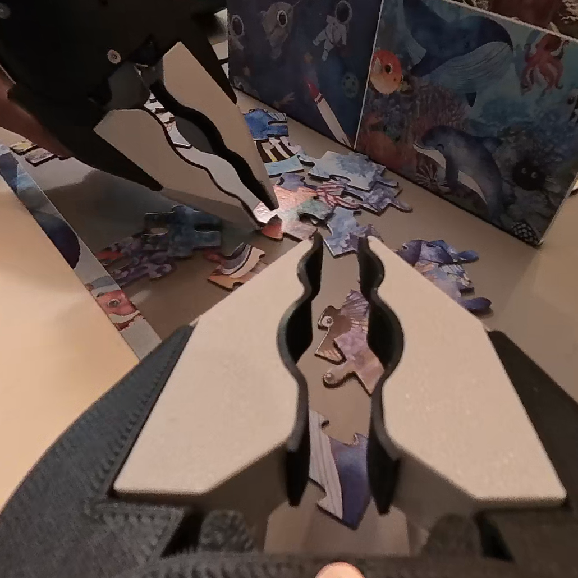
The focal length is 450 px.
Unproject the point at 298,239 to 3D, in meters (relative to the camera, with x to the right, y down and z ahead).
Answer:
(0.009, -0.031, 0.279)

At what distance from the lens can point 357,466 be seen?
18.8cm

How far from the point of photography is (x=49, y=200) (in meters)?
0.312

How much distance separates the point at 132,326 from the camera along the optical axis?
9.54 inches

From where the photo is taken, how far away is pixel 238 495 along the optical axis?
0.221 ft

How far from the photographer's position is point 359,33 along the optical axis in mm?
293

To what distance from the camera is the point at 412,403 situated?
0.076 metres

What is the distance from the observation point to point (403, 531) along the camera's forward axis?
17.1 centimetres

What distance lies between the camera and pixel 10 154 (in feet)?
1.141

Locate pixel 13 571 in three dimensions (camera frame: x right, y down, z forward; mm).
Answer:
(-33, 34, 61)

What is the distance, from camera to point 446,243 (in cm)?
27.2
